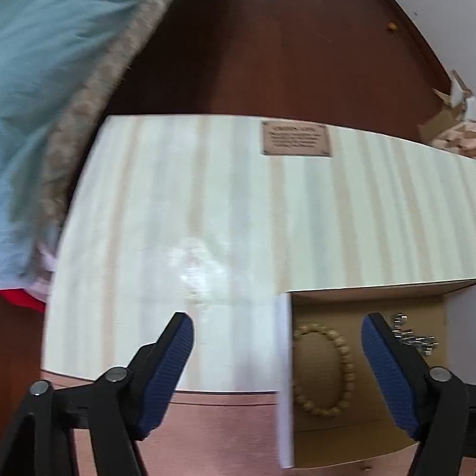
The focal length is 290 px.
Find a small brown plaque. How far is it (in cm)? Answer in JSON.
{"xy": [296, 139], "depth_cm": 30.2}
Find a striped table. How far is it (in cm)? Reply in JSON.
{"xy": [227, 212], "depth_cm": 26.9}
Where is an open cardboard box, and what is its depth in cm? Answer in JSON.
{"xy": [469, 311], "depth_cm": 21.3}
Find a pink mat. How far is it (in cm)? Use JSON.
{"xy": [218, 447], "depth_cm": 19.7}
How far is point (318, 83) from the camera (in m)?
0.956
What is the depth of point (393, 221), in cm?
28.0
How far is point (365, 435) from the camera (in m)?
0.185
